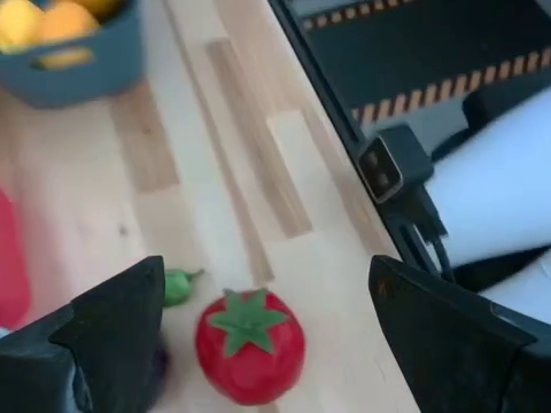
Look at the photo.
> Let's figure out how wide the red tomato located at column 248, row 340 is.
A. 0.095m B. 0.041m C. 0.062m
C
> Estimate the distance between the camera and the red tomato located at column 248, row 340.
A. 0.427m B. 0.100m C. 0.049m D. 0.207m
D
